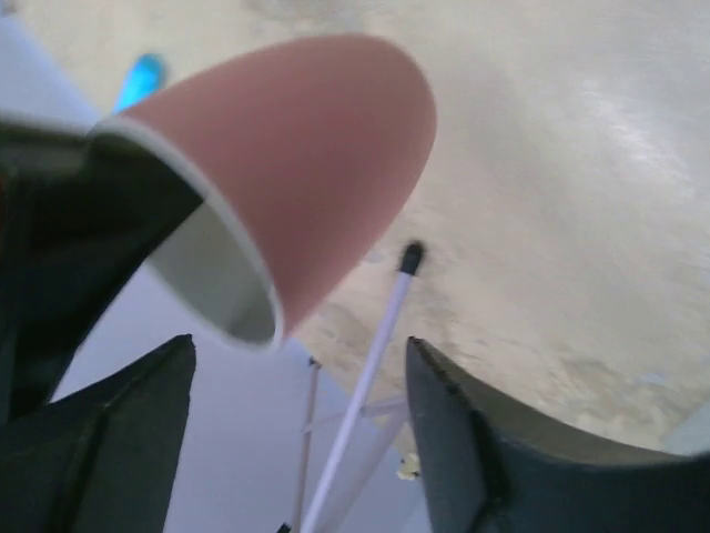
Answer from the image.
how far away is the spot at (437,183) from the camera in this shot
Answer in a sentence.
The distance between the lens and the spot at (437,183) is 374 millimeters.
Any idea how far the spot at (550,215) is from the spot at (173,184)? Answer in a sentence.
A straight line from the spot at (550,215) to the spot at (173,184) would be 268 millimeters long.
I'd like to know the distance between the spot at (48,150) and the spot at (437,183). Answer in a sentence.
The segment joining the spot at (48,150) and the spot at (437,183) has a length of 293 millimeters.
At what distance from the camera does the spot at (203,174) appear? Answer in a sentence.
The depth of the spot at (203,174) is 107 millimeters.
What is the depth value of the spot at (550,215)? Answer in a sentence.
Looking through the camera, the spot at (550,215) is about 334 millimeters away.
